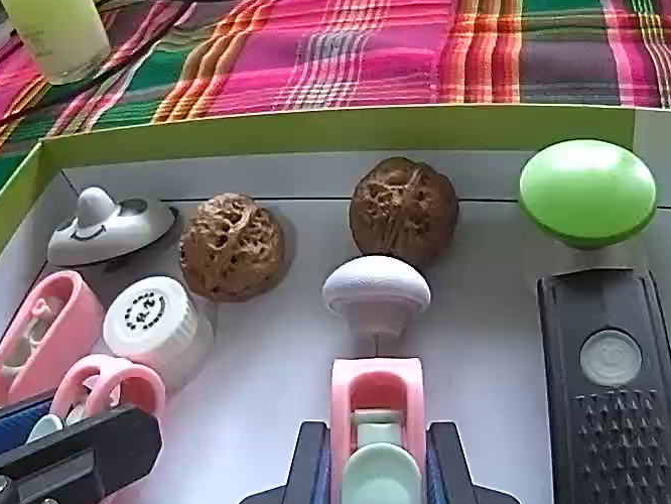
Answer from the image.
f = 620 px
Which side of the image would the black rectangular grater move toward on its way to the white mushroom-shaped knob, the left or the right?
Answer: Left
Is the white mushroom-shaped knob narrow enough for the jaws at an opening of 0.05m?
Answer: Yes
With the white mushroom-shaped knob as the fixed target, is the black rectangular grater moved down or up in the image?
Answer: Up
